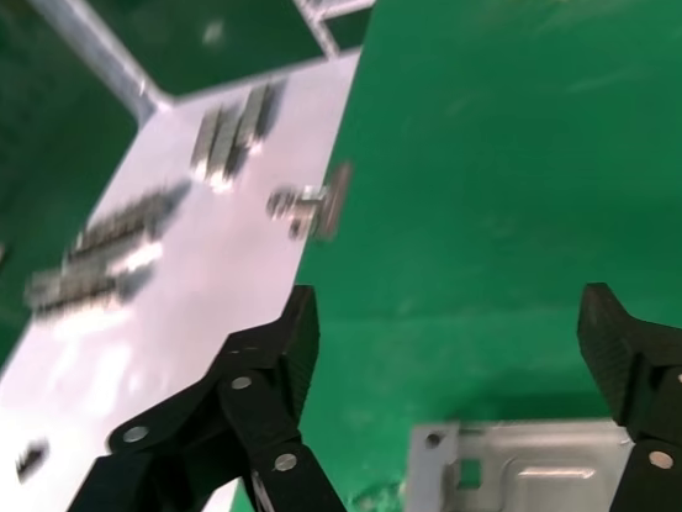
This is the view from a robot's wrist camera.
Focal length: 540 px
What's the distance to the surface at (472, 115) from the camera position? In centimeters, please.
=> 44.3 cm
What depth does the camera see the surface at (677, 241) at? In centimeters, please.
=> 29.5 cm
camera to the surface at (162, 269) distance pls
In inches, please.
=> 24.0 in
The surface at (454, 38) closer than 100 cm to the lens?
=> Yes
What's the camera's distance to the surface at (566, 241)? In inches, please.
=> 13.0 in
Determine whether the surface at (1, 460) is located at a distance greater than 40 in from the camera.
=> No
